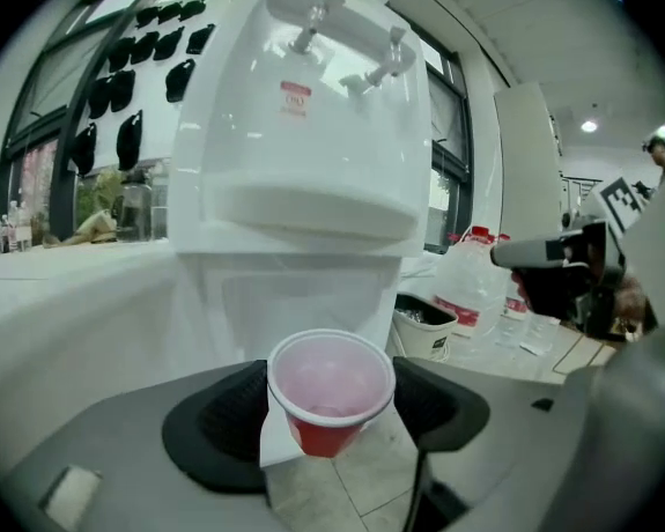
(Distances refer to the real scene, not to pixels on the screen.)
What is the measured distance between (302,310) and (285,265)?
6.5 cm

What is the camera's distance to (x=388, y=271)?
27.1cm

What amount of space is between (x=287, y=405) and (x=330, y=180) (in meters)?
0.198

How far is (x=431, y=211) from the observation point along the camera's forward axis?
119.5 centimetres

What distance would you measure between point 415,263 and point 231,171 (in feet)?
2.313

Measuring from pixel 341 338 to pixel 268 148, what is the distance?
0.582 feet

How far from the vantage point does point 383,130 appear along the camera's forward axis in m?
0.204

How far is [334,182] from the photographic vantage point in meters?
0.187

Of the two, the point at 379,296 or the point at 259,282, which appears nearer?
the point at 259,282

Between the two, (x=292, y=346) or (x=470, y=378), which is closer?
(x=470, y=378)

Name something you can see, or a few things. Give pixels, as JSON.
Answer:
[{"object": "red cup", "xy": [330, 393]}]

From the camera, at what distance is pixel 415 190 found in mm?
225

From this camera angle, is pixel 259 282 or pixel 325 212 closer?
pixel 325 212

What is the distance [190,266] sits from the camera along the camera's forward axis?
0.128m

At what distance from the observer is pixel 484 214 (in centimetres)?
110.0

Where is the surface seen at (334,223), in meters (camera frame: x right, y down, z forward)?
(0.002, -0.037, 0.149)

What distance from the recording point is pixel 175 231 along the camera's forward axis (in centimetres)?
10.3

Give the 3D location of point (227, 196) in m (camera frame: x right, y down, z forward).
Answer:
(-0.077, -0.053, 0.113)
